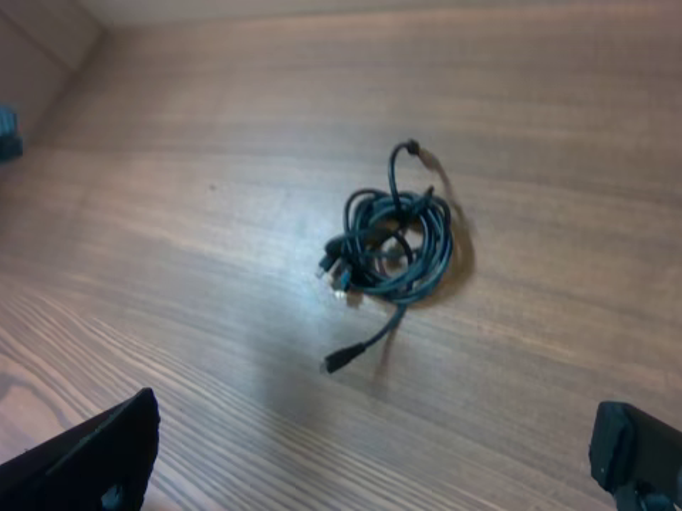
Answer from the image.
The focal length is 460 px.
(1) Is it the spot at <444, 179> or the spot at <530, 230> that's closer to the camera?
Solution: Between the spot at <444, 179> and the spot at <530, 230>, the one that comes first in depth is the spot at <530, 230>.
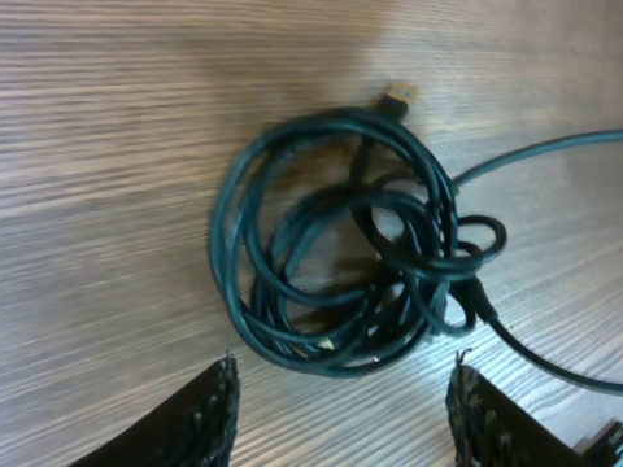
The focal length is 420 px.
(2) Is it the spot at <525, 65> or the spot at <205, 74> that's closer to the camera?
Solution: Between the spot at <525, 65> and the spot at <205, 74>, the one that comes first in depth is the spot at <205, 74>.
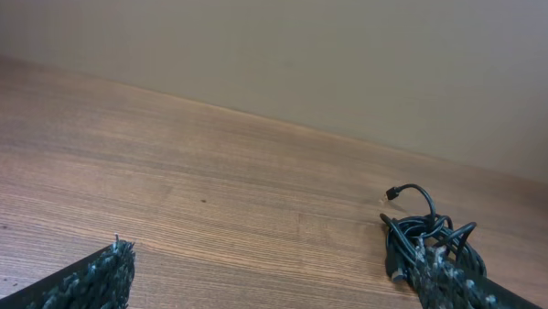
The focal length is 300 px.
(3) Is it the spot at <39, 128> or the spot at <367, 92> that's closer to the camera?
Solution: Between the spot at <39, 128> and the spot at <367, 92>, the one that comes first in depth is the spot at <39, 128>.
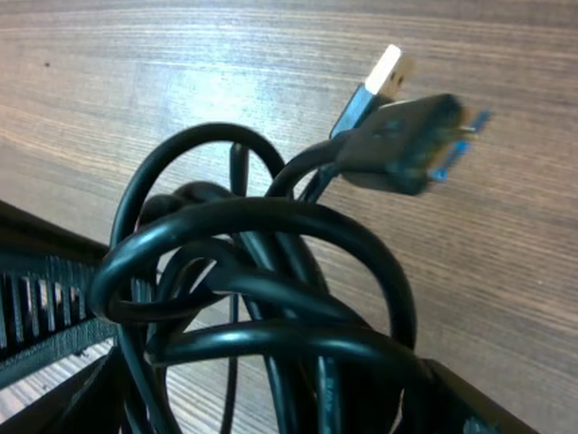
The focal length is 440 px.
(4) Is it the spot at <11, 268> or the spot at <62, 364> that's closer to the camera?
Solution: Between the spot at <11, 268> and the spot at <62, 364>, the one that comes first in depth is the spot at <11, 268>.
